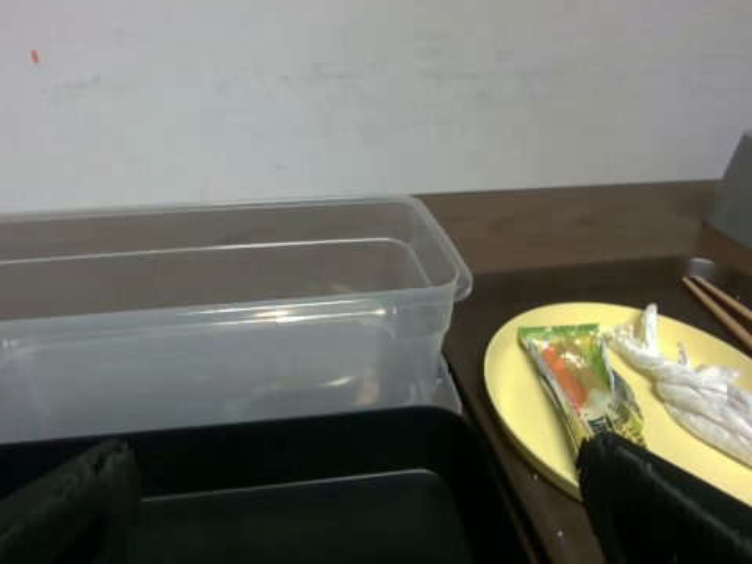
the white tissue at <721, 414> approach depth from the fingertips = 6 inches
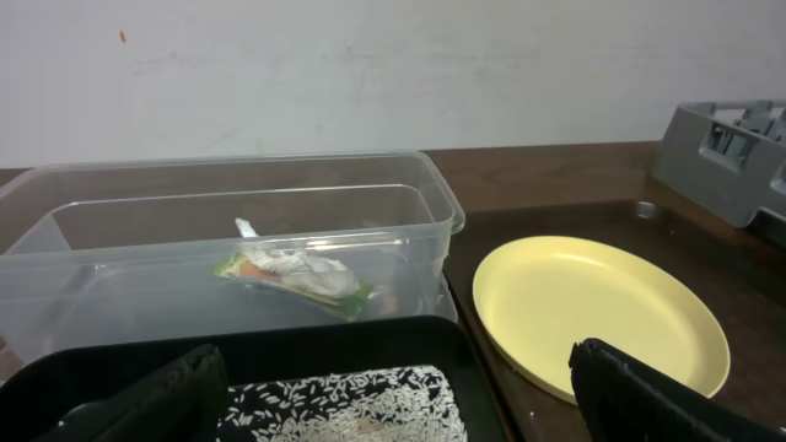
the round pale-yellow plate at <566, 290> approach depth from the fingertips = 9 inches
